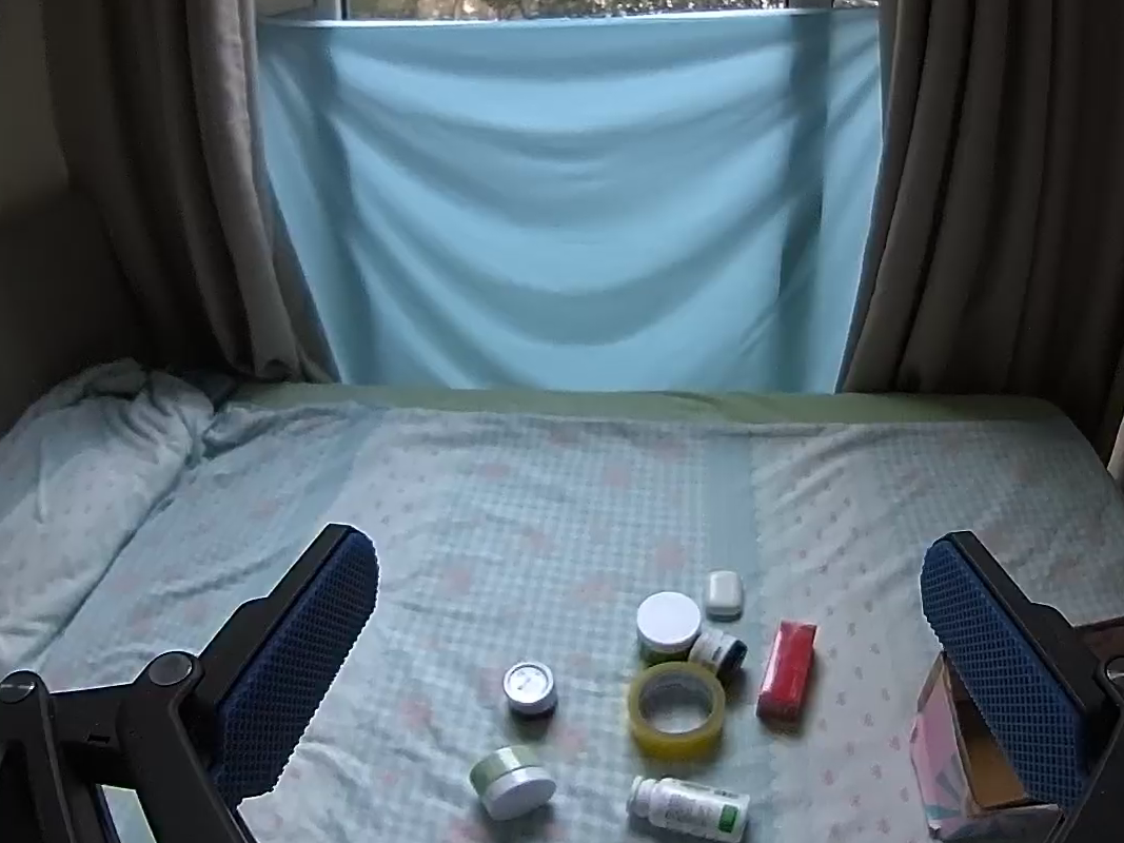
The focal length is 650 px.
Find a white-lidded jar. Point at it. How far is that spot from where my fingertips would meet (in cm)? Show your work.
Where the fingertips would meet: at (652, 520), depth ≈ 13.1 cm
White-lidded jar: at (667, 625), depth ≈ 63.9 cm
Forward = object depth - fingertip depth = 63.9 - 13.1 = 50.8 cm
Right of the fingertips ≈ 1.5 cm
Down from the fingertips ≈ 25.3 cm
Distance = √(forward² + right² + down²) = √(50.8² + 1.5² + 25.3²) = 56.8 cm
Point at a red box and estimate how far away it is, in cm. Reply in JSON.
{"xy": [788, 672], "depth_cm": 59.0}
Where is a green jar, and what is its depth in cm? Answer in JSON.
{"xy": [510, 782], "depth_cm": 46.3}
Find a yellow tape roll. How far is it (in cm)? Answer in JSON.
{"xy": [677, 708], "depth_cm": 59.8}
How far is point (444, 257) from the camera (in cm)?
124.9
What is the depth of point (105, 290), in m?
1.061
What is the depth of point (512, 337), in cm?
132.3
